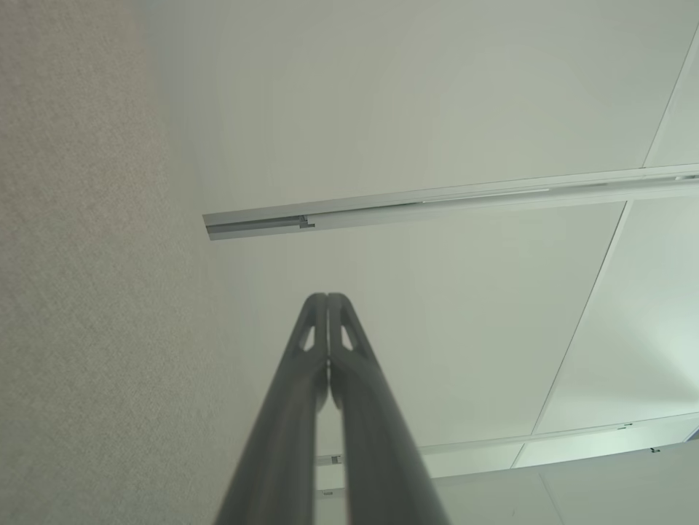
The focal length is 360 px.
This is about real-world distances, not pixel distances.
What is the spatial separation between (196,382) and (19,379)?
198mm

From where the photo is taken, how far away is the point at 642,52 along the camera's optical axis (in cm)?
67.6

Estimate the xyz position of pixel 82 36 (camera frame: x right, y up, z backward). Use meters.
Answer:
(-0.174, 0.148, -0.222)

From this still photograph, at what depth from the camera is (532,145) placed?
0.759 m

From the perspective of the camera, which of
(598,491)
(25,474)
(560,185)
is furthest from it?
(598,491)

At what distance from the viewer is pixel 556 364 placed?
3.780ft

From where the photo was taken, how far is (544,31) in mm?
646

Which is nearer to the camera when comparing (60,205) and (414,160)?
(60,205)

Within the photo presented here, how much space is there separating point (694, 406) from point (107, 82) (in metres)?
2.048

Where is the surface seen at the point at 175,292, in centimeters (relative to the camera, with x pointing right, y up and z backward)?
(-15.8, -2.7, -31.3)

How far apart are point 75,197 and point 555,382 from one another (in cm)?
139.2

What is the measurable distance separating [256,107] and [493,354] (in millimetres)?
937

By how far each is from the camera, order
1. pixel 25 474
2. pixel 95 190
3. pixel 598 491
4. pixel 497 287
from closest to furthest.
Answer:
pixel 25 474, pixel 95 190, pixel 497 287, pixel 598 491

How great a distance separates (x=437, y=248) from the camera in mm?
879

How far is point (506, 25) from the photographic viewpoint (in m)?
0.640

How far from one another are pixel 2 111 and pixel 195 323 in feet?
0.789

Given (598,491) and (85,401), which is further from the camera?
(598,491)

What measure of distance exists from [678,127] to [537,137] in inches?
11.74

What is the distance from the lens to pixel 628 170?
81.1cm

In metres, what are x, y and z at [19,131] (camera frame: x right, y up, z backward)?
(-0.160, 0.064, -0.162)

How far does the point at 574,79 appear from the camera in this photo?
693mm

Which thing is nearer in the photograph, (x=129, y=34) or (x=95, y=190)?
(x=95, y=190)

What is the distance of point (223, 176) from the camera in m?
0.725
